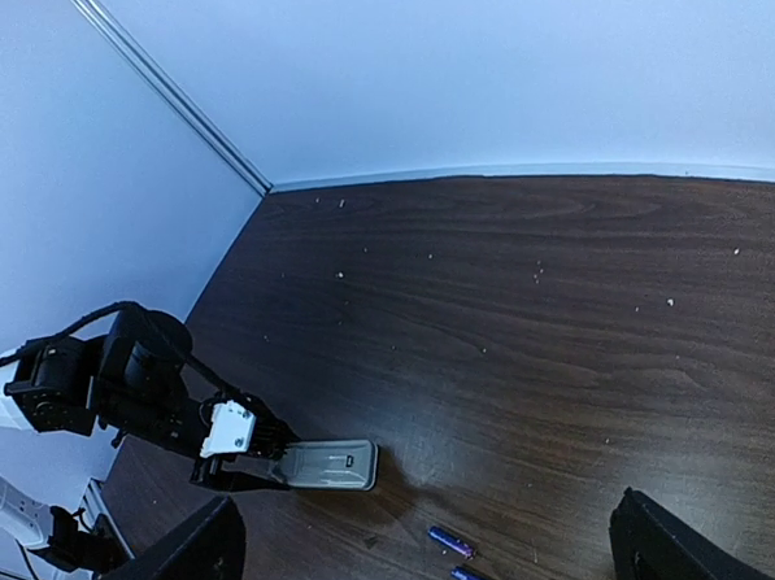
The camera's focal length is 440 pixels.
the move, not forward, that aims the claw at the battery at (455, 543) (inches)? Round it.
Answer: right 1 inch / down 9 inches
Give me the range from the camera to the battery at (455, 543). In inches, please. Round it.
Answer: around 13 inches
